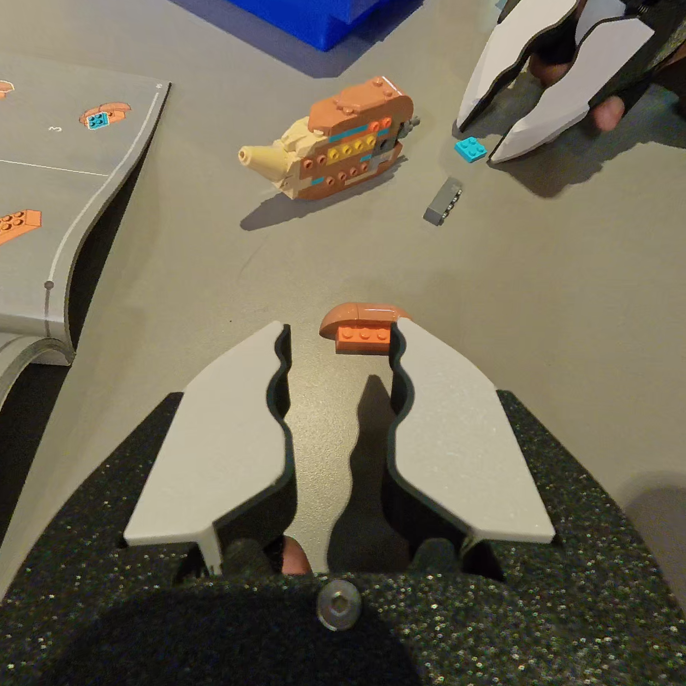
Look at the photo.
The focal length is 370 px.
40cm: is the grey brick at (443, 201) farther than that from the camera? True or false? -> false
Next, the distance between pixel (425, 410) and the booklet at (10, 177). A rough figure will do. -> 21cm
Looking at this photo, what's the depth of the grey bench at (571, 340)? A rough figure will do. -> 20cm
How far does pixel (481, 563) lie from the point of view of this shot? A rough figure will do. -> 6cm
How far does the camera sit from pixel (425, 410)? A rough figure will do. -> 9cm
